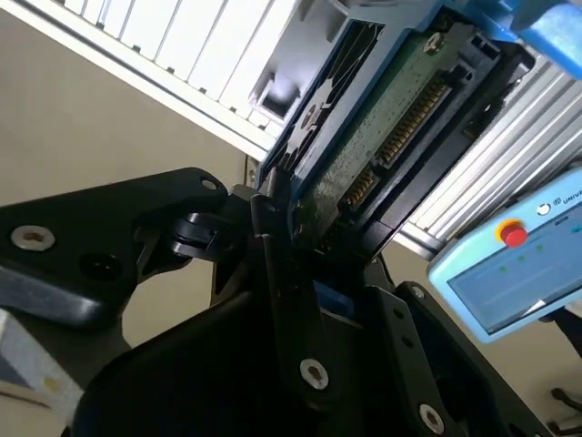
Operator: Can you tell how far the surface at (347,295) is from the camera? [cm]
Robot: From the lens, the surface at (347,295) is about 11.2 cm away.
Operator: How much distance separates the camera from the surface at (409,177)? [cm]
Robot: The surface at (409,177) appears at a camera distance of 10.2 cm.
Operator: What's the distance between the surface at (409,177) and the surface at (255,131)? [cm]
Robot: The direct distance between the surface at (409,177) and the surface at (255,131) works out to 36.2 cm.
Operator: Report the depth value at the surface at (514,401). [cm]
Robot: The surface at (514,401) appears at a camera distance of 8.8 cm.
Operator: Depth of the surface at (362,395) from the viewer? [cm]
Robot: The surface at (362,395) sits 7.7 cm from the camera.
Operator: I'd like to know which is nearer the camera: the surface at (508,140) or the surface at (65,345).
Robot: Checking the surface at (508,140) against the surface at (65,345), the one with less depth is the surface at (65,345).
